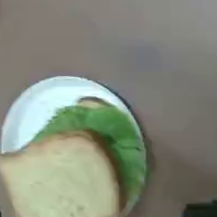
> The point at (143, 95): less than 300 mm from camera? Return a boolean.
False
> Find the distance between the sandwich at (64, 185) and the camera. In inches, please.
17.9 in.
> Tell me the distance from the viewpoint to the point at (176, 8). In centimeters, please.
45.7 cm.
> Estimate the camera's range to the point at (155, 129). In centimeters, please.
48.1 cm.
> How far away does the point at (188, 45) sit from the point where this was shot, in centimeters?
45.7 cm.
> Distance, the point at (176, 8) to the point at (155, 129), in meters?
0.137 m.
